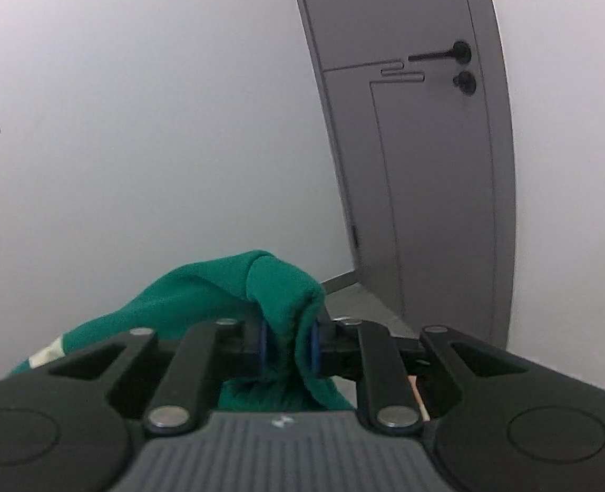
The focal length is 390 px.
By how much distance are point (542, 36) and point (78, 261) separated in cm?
162.9

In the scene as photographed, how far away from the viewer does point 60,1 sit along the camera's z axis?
1035 millimetres

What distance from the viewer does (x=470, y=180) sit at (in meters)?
0.90

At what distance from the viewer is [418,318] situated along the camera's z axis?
4.532 feet

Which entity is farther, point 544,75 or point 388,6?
point 388,6

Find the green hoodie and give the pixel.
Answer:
(278, 290)

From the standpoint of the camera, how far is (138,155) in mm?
1335

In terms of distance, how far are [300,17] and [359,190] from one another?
0.72 meters

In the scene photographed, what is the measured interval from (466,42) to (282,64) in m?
0.84

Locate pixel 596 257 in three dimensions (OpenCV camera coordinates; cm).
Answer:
(57.0, 3.2, 60.8)

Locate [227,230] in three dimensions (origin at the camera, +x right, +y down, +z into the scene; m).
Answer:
(-0.294, -0.062, 1.541)

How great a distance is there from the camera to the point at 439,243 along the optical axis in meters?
1.12

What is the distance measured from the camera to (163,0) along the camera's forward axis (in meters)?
1.17

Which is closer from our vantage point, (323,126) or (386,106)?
(386,106)

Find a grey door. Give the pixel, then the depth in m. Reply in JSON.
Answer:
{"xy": [410, 94], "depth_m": 0.991}

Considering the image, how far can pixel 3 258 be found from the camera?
125.6cm

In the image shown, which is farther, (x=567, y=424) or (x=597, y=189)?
(x=597, y=189)

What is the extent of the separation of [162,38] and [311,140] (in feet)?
2.31

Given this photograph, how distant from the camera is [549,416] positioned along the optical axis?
53 mm
